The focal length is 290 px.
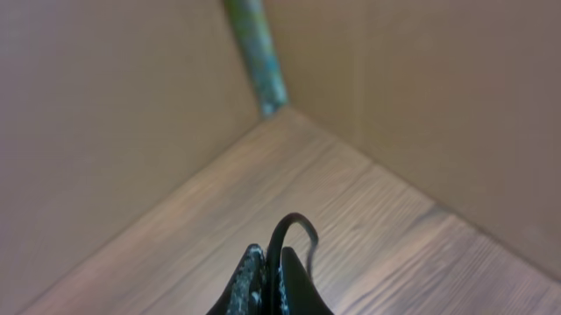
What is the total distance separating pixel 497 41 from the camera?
247mm

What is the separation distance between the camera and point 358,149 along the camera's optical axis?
556 mm

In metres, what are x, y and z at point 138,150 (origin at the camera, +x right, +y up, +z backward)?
(-0.246, 0.011, -0.497)

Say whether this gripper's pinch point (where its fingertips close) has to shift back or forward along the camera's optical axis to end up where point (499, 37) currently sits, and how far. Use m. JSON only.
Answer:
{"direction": "forward", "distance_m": 0.149}

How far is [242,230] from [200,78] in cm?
28.3

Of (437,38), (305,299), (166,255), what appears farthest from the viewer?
(166,255)

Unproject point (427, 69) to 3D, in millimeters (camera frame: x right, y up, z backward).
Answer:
(170, 99, -321)

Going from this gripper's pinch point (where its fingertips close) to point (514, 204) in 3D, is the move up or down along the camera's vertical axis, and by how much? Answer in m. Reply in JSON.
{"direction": "down", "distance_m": 0.025}

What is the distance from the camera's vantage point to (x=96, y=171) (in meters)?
0.468

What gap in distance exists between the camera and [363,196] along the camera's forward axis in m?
0.498

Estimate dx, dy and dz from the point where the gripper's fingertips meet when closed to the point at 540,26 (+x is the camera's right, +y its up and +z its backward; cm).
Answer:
(20.3, 13.5, -12.4)

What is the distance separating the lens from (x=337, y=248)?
17.95 inches

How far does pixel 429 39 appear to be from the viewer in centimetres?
29.5

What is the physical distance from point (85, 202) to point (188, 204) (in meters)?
0.176

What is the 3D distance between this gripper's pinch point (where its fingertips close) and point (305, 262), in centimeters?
38.8

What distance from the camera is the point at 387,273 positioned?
1.371ft

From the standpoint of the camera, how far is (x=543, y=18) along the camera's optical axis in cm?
21.5

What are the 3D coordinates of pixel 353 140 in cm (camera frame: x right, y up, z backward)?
(14.6, 3.0, -55.0)

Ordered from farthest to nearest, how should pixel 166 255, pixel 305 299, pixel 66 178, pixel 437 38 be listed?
pixel 166 255
pixel 66 178
pixel 437 38
pixel 305 299

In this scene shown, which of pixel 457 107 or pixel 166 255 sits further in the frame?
pixel 166 255

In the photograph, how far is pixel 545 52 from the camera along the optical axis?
0.227m

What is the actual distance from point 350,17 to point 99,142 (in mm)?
414

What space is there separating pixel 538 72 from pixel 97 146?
21.73 inches

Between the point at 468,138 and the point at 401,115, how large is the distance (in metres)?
0.091

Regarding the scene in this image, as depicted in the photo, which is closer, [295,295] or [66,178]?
[295,295]

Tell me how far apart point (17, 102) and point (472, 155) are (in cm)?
57.5

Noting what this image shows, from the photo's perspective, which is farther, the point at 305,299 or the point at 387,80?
the point at 387,80
